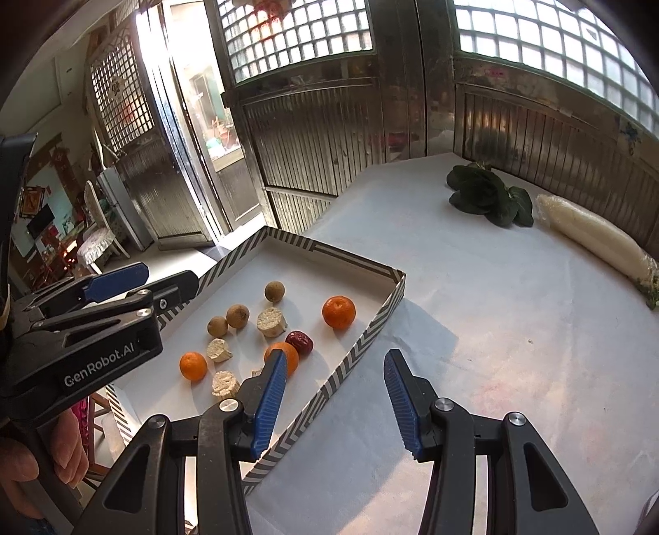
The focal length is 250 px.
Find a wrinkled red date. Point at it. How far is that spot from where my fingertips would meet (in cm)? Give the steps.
Where the fingertips would meet: at (333, 362), depth ~ 12.9 cm
Wrinkled red date: at (296, 338), depth ~ 24.4 cm
Forward = object depth - fingertip depth = 24.4 - 12.9 = 11.5 cm
Right of the fingertips ~ -3.5 cm
Down from the fingertips ~ 0.9 cm
Straight-line distance = sqrt(forward**2 + right**2 + down**2) = sqrt(11.5**2 + (-3.5)**2 + 0.9**2) = 12.1 cm
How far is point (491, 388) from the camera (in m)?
0.193
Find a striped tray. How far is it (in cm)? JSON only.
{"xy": [307, 415], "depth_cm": 18.7}
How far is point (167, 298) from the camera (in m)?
0.118
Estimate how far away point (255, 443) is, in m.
0.067
